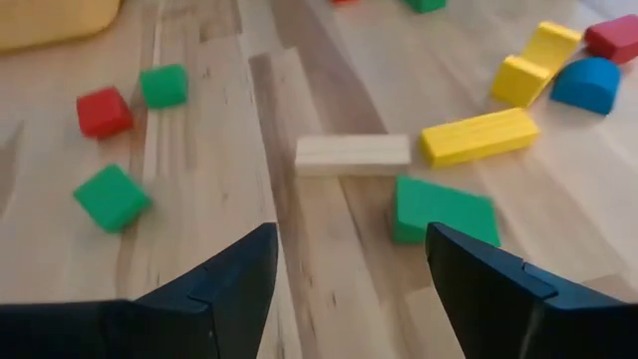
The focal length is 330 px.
Operator: Which way should the red cube at <103, 111> be pushed to move it toward the nearest side edge of the photo, right or left?
A: right B: left
Robot: B
Operator: Would shifting the gripper to the right, as the camera sees it, shrink its sideways misalignment with the green wedge?
A: yes B: no
Robot: A
Operator: In the camera's image, would moving the red cube at <103, 111> straight to the left head it toward the yellow bar at <478, 135>?
A: no B: yes
Robot: A
Operator: After spinning the image a full circle, would the green wedge lie left or right of centre?
A: left B: right
Robot: B
Operator: Of right or left, which half of the picture contains the yellow bar at <478, 135>?
A: right B: left
Robot: A
